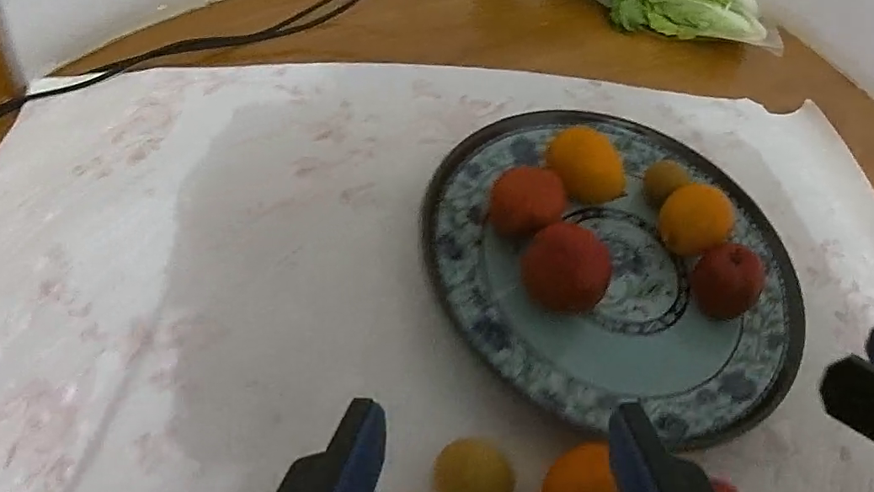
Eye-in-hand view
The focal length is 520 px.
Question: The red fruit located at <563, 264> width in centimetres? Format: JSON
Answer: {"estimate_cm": 3.2}

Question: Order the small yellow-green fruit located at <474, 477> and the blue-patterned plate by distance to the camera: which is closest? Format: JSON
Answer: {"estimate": "small yellow-green fruit"}

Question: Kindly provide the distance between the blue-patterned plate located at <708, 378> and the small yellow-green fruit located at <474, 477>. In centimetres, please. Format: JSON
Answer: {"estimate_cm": 10.6}

